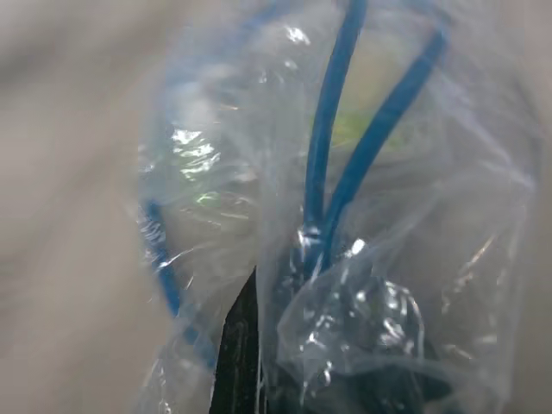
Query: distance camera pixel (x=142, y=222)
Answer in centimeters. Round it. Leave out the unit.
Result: 13
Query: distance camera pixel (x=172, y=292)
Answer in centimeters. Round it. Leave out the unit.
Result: 11
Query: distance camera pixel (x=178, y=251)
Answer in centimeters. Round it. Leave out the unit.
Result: 12
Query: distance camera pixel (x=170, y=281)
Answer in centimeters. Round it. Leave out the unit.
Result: 12
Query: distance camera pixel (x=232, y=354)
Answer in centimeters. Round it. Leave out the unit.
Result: 6
